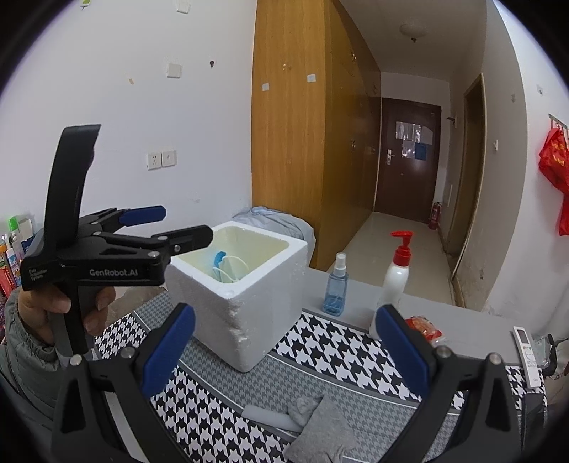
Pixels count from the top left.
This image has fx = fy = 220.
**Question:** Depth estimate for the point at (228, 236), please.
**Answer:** 0.41 m

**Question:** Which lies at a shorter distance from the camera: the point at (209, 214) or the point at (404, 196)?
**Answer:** the point at (209, 214)

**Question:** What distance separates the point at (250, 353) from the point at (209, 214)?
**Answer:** 1.25 m

